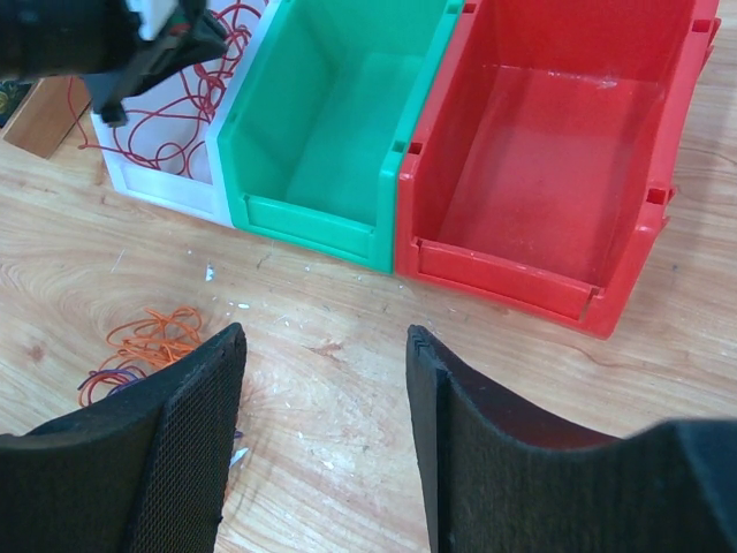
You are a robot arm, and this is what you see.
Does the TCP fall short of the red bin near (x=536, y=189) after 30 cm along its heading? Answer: no
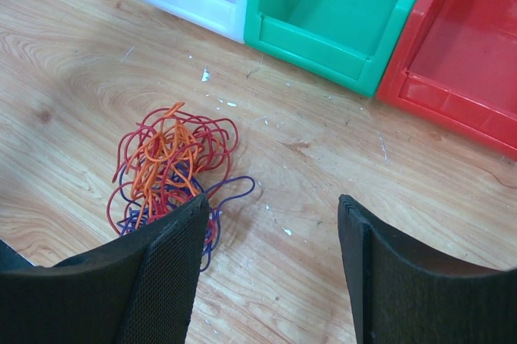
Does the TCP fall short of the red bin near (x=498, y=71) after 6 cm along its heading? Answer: yes
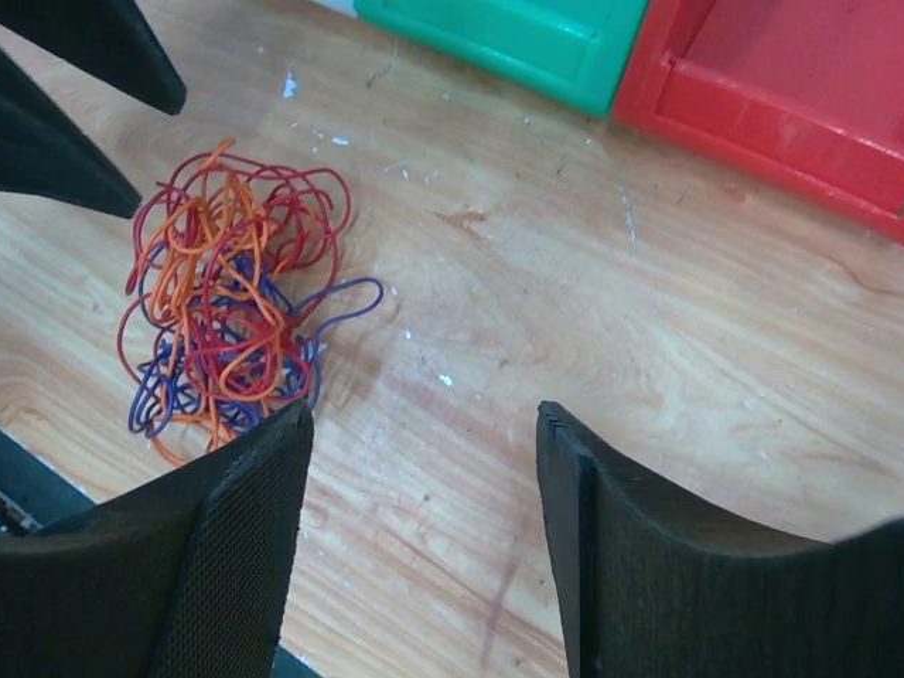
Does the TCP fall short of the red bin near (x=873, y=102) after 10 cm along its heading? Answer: yes
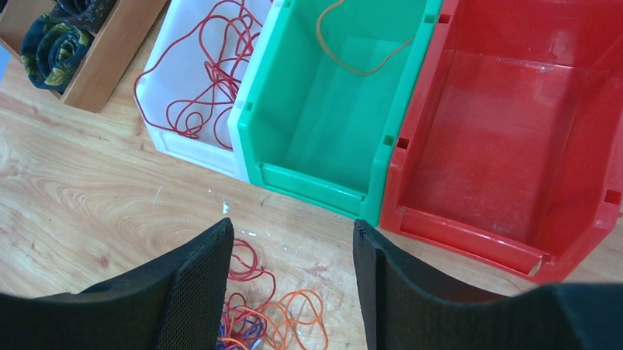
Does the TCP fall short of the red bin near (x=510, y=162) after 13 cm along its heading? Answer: no
